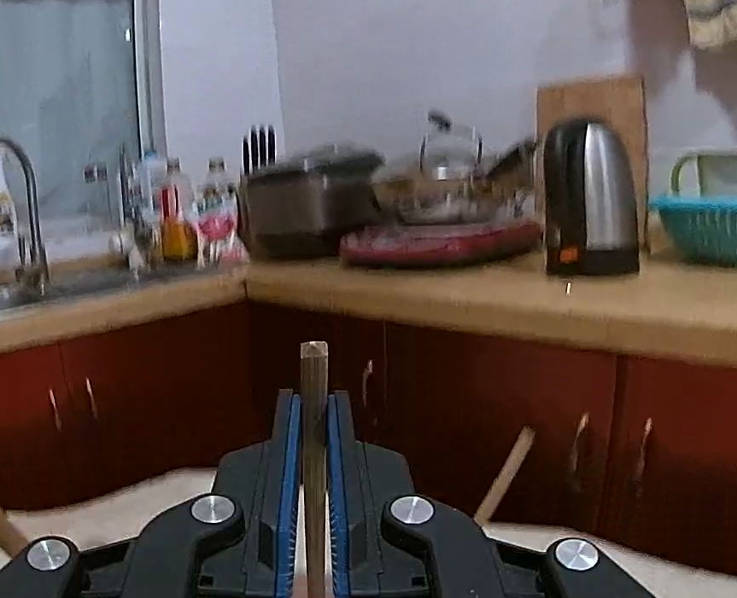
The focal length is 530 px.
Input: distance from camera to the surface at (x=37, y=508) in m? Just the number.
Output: 0.712
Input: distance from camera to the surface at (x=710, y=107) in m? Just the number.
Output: 0.820
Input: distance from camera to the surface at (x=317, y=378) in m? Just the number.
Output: 0.116
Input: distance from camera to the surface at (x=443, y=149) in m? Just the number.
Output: 0.869
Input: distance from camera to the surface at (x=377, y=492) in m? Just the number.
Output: 0.091
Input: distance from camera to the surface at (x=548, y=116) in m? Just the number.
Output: 1.055
